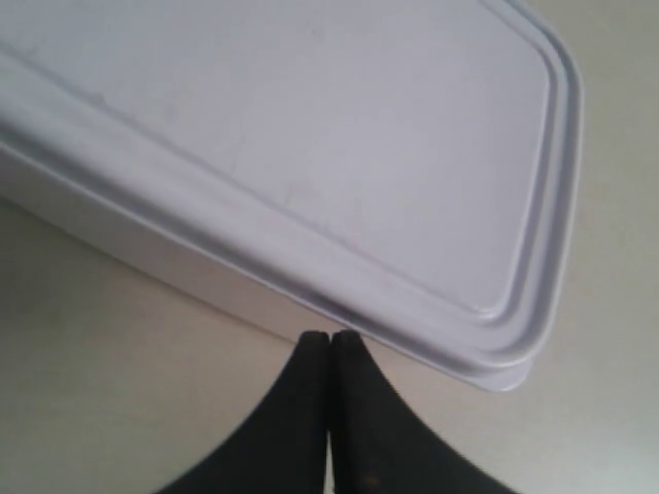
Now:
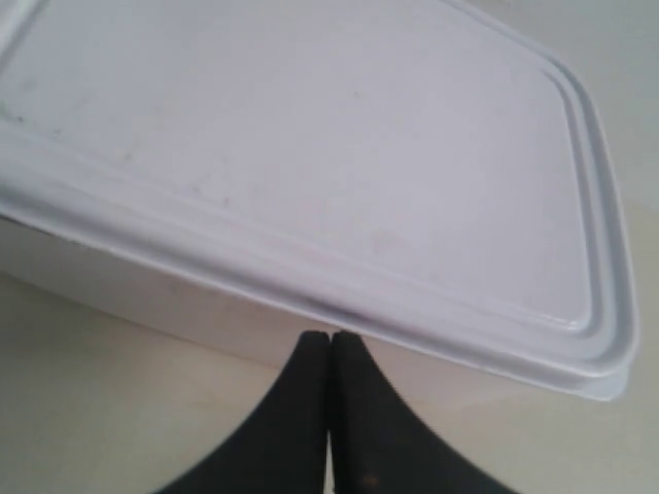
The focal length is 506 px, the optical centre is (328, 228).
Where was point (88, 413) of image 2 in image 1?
out of view
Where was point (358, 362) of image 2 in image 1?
on the gripper
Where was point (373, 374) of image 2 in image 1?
on the gripper
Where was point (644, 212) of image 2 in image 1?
out of view
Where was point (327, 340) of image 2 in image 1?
on the gripper
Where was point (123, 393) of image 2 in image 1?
out of view
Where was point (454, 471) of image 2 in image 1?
on the gripper
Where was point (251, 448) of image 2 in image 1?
on the gripper
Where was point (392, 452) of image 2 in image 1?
on the gripper
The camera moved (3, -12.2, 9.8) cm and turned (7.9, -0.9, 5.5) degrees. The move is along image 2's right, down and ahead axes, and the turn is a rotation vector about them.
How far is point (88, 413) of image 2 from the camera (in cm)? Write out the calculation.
Match in image 1: out of view, so can't triangulate
Estimated depth ≈ 13.4 cm
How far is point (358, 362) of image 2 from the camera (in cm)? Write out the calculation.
Match in image 1: it moves with the camera, so can't triangulate
Estimated depth ≈ 9.9 cm
